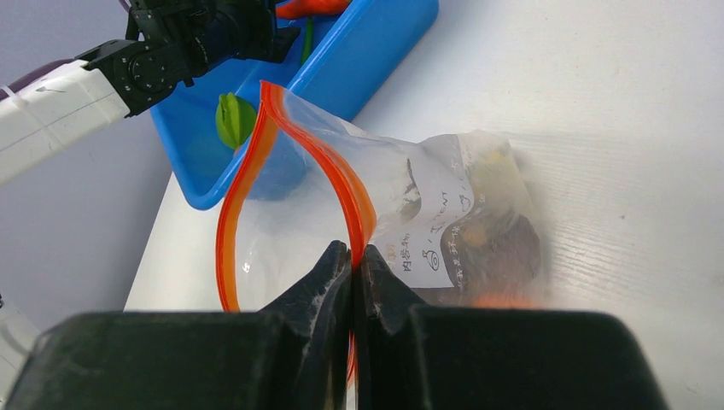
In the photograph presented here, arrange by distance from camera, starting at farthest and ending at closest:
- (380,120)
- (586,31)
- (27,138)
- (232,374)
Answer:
1. (380,120)
2. (586,31)
3. (27,138)
4. (232,374)

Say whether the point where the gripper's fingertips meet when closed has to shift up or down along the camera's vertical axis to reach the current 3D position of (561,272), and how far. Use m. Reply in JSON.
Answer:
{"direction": "down", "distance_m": 0.042}

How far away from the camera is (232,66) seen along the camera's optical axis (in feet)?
2.003

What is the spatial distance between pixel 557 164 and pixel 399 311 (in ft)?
1.039

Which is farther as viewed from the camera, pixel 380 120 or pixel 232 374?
pixel 380 120

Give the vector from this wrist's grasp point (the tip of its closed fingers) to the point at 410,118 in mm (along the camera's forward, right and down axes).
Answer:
(290, 64, -120)

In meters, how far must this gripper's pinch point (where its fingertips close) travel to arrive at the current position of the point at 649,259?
0.270

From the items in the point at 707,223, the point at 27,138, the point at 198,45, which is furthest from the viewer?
the point at 198,45

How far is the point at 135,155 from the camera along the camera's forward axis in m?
0.681

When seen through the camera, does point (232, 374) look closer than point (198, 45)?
Yes

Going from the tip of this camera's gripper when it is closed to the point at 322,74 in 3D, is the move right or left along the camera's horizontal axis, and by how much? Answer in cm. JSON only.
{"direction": "left", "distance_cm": 3.6}

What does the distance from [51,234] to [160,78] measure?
43.5 cm

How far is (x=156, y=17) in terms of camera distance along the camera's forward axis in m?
0.362

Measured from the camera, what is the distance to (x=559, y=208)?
0.329 metres

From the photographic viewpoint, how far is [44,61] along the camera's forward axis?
0.565 meters

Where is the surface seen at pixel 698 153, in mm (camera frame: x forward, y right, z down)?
(285, 266, -39)

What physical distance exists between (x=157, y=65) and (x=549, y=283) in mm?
427

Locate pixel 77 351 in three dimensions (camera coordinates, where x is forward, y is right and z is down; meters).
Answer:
(0.032, -0.025, 0.013)

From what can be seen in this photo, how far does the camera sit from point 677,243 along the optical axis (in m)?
0.279

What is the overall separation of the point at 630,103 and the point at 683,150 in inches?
2.24

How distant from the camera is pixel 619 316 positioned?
28.9 centimetres

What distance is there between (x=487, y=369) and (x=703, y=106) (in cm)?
38.0

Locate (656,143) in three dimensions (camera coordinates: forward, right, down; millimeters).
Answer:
(301, 246, -49)

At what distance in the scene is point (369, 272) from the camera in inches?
4.37

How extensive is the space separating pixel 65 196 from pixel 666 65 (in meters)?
0.824

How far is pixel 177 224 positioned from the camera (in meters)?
0.657

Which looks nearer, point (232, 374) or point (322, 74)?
point (232, 374)
